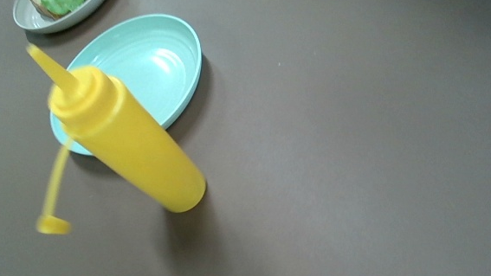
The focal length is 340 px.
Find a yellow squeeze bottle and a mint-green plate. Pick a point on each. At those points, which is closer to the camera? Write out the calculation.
Yellow squeeze bottle: at (101, 116), depth ≈ 19.3 cm
Mint-green plate: at (151, 51), depth ≈ 41.6 cm
Depths: 19.3 < 41.6
Closer: yellow squeeze bottle
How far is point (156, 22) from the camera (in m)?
0.417
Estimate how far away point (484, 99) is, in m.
0.264
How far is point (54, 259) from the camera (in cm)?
33.3
